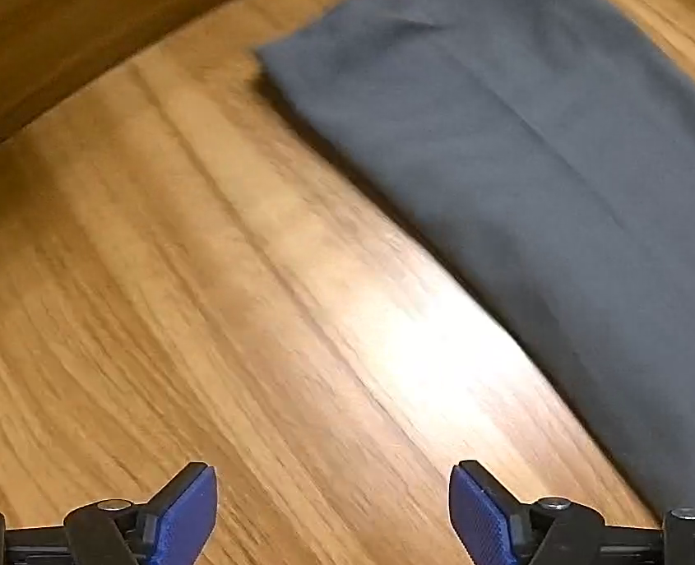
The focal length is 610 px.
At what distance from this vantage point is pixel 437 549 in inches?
9.45

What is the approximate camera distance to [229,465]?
0.828ft

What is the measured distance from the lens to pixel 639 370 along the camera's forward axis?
0.874ft

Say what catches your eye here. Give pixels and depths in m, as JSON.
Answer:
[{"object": "wooden counter", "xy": [191, 308], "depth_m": 0.280}]

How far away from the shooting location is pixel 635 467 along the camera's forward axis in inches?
9.89

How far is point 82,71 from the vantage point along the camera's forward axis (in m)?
0.326

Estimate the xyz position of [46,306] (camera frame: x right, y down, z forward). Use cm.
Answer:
(-14.8, 1.0, 28.0)

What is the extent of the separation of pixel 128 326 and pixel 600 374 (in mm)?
220

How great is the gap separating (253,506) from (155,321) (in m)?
0.096

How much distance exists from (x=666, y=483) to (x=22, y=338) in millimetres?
315

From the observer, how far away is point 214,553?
0.779ft

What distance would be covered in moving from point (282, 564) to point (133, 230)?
6.86 inches

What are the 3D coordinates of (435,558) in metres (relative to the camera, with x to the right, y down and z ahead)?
(0.037, 0.114, 0.238)

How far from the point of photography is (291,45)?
32.0 cm

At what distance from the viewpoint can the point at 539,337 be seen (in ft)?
0.897
